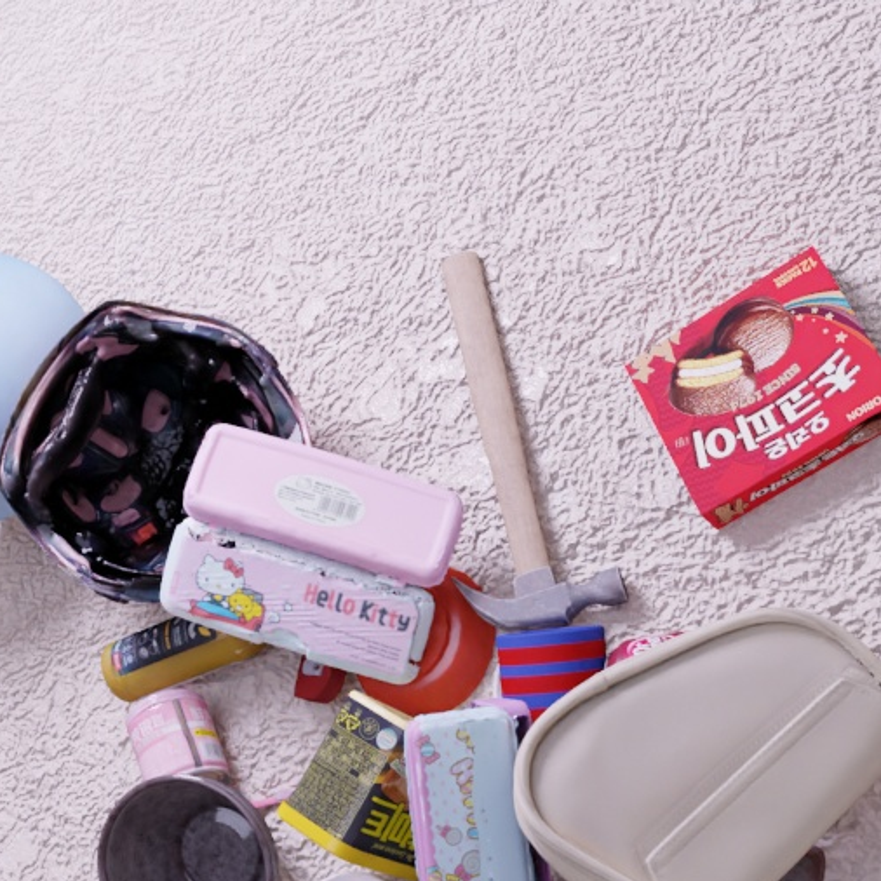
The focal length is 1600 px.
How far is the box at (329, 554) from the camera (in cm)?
115.8
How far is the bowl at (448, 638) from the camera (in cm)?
120.0
